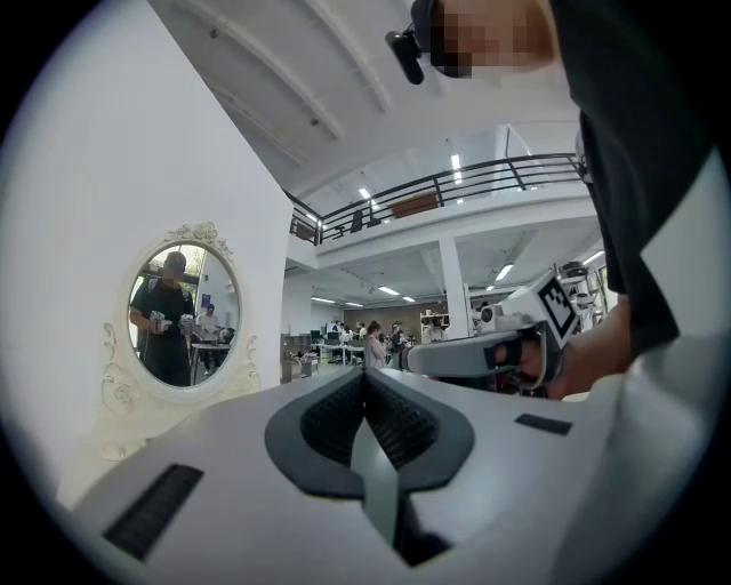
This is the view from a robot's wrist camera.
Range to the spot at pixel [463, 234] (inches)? Somewhere near 80.0 inches.
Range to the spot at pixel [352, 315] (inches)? Somewhere near 201.1 inches.
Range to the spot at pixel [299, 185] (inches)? Somewhere near 152.8 inches.
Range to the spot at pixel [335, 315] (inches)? Somewhere near 195.2 inches.
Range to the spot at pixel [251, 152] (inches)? Somewhere near 29.5 inches.
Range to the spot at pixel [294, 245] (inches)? Somewhere near 109.7 inches.
